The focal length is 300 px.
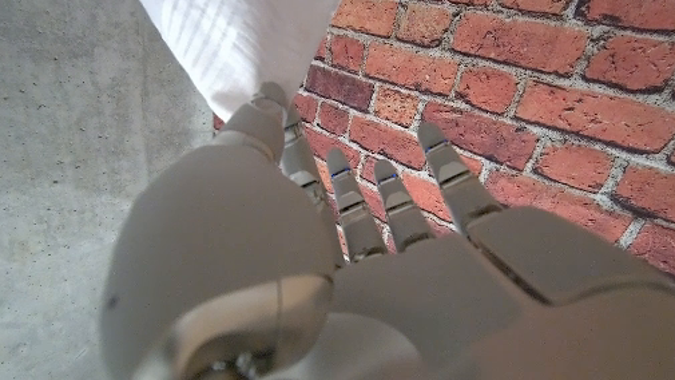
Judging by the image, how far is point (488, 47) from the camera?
0.484 metres

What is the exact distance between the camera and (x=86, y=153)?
2.471 ft

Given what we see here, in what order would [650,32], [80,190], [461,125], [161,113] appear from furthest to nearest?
[161,113] > [80,190] > [461,125] > [650,32]

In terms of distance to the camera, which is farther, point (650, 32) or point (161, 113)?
point (161, 113)

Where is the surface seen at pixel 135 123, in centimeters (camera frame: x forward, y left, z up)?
(82.7, 58.3, 17.6)

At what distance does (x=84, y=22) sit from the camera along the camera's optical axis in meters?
0.656

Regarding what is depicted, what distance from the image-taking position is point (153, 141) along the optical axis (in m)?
0.886

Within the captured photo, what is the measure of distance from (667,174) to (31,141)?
1.173 meters

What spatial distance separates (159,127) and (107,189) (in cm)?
21.7

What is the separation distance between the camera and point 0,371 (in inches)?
30.47

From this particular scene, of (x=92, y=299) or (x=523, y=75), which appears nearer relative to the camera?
(x=523, y=75)

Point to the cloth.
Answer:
[238, 0]

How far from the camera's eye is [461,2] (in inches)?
19.17

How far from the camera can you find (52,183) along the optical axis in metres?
0.718

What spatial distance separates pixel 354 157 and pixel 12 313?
96.0 cm

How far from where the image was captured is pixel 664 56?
387 millimetres

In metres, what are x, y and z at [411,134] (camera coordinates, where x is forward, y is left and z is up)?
(0.585, -0.142, 0.100)
